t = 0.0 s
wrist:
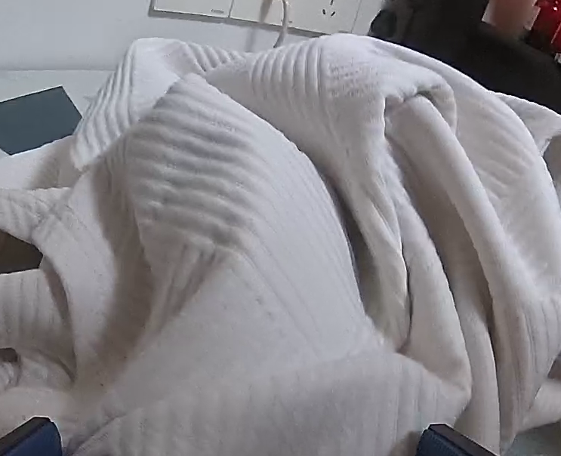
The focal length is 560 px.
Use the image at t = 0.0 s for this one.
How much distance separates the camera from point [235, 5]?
approx. 591 millimeters
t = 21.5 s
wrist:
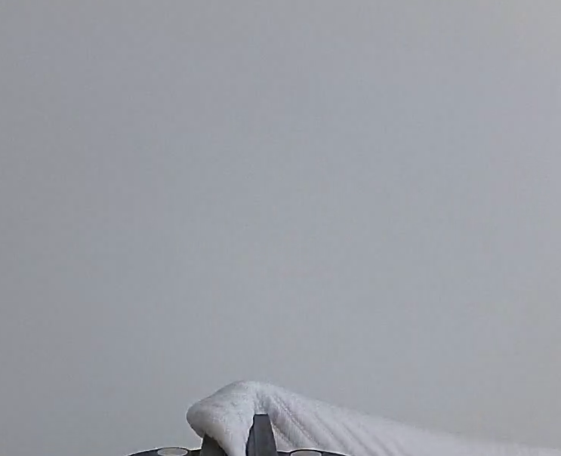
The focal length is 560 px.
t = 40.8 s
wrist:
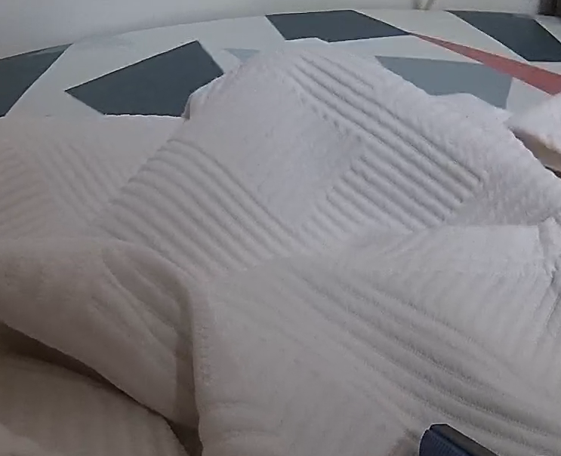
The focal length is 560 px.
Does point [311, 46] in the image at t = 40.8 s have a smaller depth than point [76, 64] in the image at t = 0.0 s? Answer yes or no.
yes
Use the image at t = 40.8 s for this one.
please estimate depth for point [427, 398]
approx. 150 millimeters
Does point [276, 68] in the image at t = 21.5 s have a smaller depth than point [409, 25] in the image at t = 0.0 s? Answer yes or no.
yes
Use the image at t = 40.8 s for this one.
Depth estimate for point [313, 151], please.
approx. 226 millimeters
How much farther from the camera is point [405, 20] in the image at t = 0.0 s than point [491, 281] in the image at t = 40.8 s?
510 millimeters
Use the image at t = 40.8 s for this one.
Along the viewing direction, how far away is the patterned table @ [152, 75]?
approx. 361 millimeters
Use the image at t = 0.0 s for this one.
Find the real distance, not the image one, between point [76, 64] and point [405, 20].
approx. 413 millimeters
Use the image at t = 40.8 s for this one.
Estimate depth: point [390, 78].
approx. 237 millimeters
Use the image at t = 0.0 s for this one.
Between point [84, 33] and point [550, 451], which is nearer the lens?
point [550, 451]
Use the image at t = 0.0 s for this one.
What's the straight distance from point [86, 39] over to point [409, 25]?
approx. 392 millimeters
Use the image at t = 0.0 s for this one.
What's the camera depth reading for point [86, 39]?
approx. 526 millimeters
